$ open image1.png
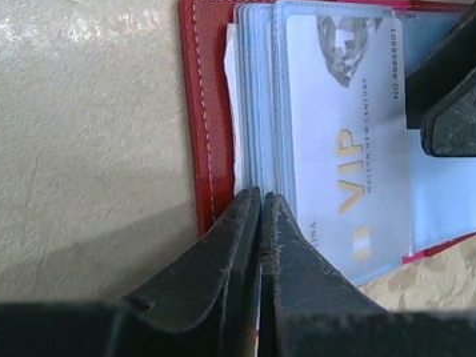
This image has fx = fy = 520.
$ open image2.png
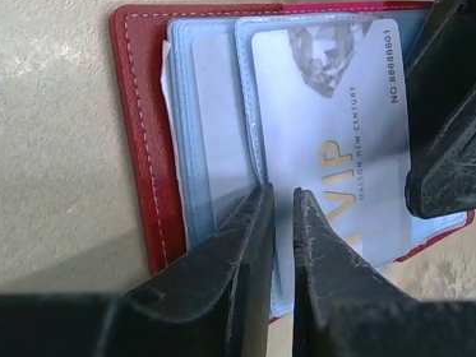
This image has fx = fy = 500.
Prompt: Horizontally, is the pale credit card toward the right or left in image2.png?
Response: Right.

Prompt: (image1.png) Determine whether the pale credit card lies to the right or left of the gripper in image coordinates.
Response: Right.

